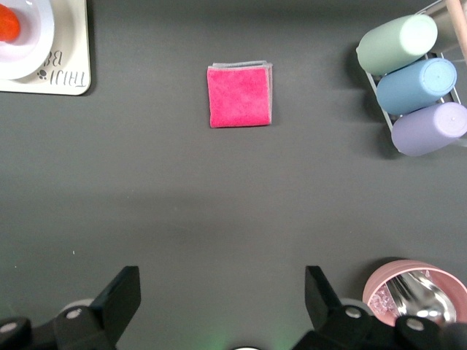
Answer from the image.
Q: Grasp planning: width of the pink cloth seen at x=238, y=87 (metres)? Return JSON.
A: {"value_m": 0.122}
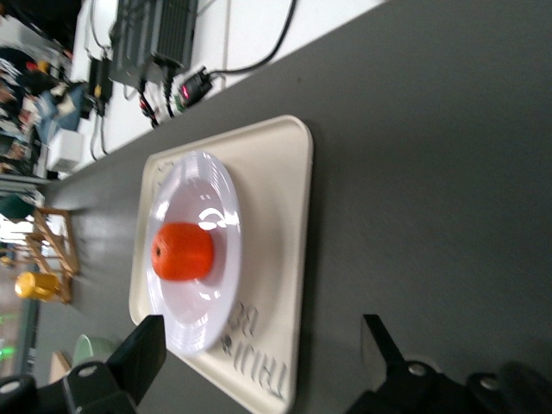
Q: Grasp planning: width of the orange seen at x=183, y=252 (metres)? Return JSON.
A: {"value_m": 0.068}
